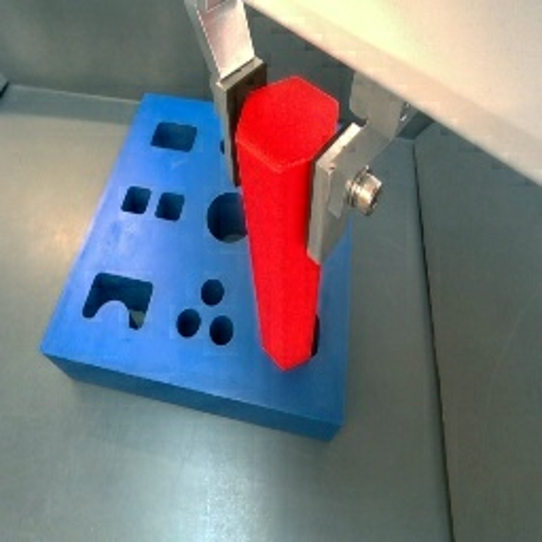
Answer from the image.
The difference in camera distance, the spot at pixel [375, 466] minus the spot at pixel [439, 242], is -2.7in.
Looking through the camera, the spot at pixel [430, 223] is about 13.8in away.
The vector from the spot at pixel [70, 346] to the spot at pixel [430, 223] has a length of 13.8in.
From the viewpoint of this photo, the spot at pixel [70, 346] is 10.0in away.
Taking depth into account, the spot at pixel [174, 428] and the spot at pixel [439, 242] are 11.3in apart.
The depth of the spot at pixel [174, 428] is 10.9in.
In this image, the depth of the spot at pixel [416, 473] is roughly 10.5in.
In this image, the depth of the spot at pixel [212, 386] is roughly 9.5in.
